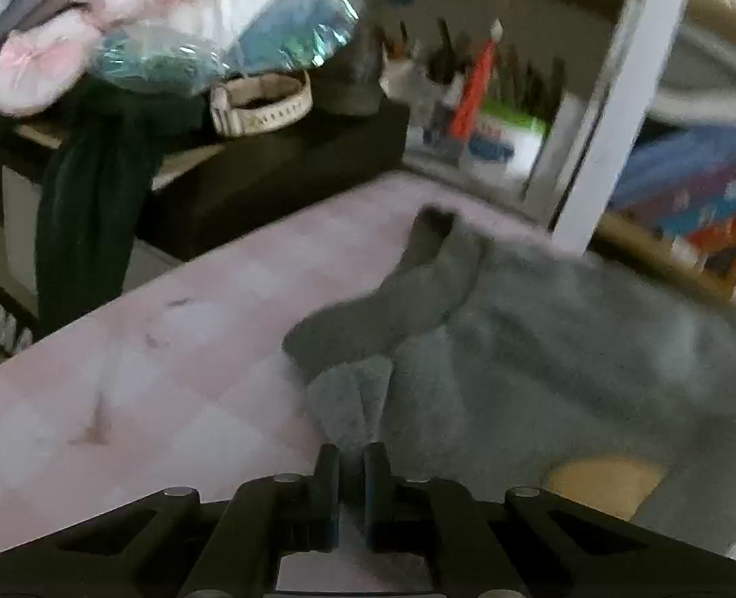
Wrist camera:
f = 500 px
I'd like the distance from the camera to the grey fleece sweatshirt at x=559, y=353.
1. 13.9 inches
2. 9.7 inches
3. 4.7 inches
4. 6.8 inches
2. 9.7 inches
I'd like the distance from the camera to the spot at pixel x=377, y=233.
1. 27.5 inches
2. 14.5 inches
2. 14.5 inches
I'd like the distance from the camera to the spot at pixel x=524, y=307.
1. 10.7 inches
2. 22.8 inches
1. 10.7 inches
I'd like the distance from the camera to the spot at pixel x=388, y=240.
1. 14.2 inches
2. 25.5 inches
1. 14.2 inches
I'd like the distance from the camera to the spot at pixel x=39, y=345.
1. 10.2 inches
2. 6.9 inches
2. 6.9 inches
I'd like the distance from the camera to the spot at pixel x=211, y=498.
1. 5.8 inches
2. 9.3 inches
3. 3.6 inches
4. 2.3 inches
1. 5.8 inches
